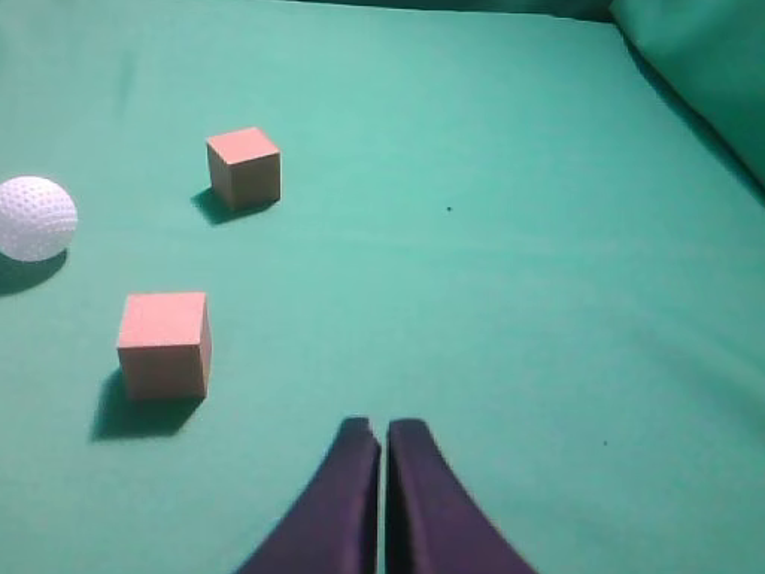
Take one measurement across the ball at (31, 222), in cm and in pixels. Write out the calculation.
True size ≈ 3.9 cm
Edge pixels: (31, 176), (31, 263)
Size in pixels = 263 - 176 = 87 px
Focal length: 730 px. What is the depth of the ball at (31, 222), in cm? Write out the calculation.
Depth = focal length * true size / size in pixels = 730 * 3.9 / 87 = 32.7 cm
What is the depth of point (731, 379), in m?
0.293
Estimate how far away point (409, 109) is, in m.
0.471
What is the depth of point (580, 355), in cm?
30.2
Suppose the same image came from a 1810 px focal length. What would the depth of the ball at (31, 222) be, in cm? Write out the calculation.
Depth = focal length * true size / size in pixels = 1810 * 3.9 / 87 = 81.1 cm
